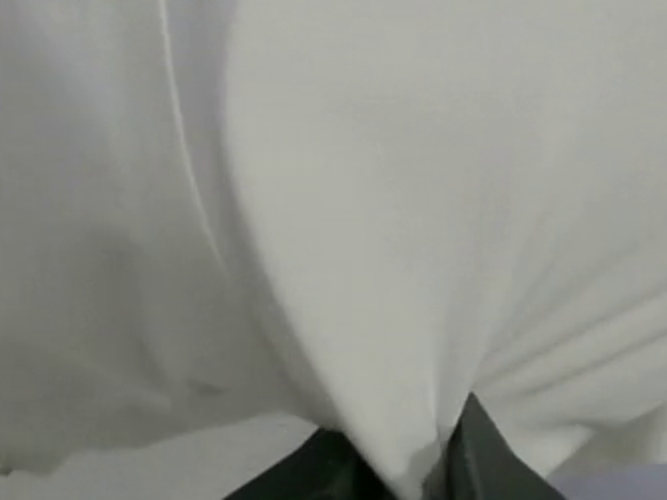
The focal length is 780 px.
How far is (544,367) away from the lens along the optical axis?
135mm

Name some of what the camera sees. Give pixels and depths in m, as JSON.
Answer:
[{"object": "cloth", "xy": [407, 126], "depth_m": 0.130}]

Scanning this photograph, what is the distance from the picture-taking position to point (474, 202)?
0.429ft

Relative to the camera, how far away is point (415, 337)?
0.402 feet

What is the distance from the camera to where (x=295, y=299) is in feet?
0.383

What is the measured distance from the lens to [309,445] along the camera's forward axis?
0.111 m

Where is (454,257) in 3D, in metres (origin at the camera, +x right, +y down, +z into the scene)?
(0.020, 0.001, 0.129)

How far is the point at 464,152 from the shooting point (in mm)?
131

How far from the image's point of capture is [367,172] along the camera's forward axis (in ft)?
0.419

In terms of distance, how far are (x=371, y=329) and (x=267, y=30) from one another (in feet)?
0.163

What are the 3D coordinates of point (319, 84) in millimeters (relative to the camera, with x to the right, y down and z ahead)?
(-2, -26, 128)

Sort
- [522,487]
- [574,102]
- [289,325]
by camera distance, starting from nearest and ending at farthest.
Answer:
[522,487] < [289,325] < [574,102]

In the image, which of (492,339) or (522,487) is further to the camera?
(492,339)

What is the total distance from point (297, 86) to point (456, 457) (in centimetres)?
6.3

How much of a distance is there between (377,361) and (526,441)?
0.134 ft

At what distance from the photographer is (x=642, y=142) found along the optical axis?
0.140 metres

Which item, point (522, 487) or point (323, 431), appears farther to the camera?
point (323, 431)

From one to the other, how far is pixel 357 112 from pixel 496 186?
26 millimetres
